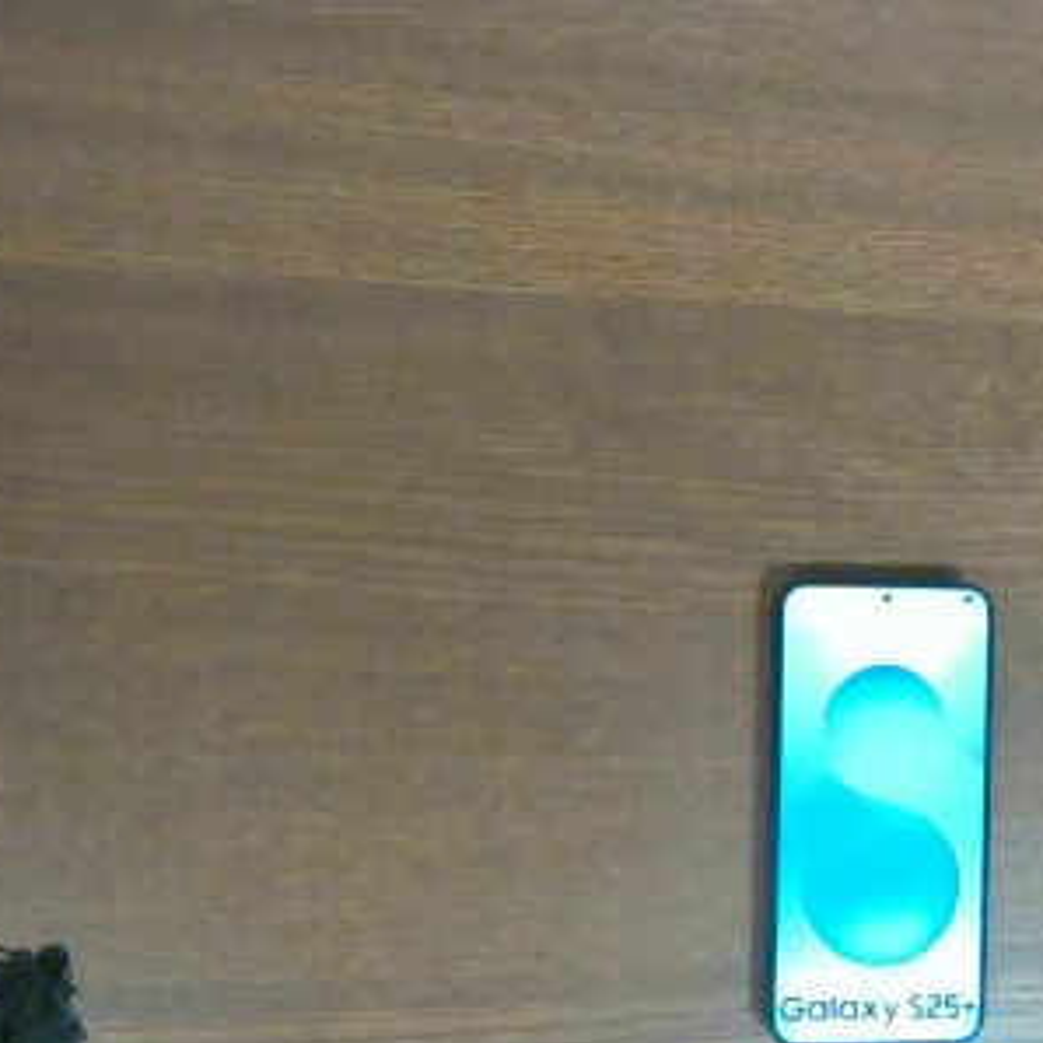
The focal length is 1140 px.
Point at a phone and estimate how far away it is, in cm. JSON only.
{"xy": [880, 932], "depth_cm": 38.9}
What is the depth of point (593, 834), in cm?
38.7
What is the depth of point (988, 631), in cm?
39.3
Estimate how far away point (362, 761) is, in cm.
37.9
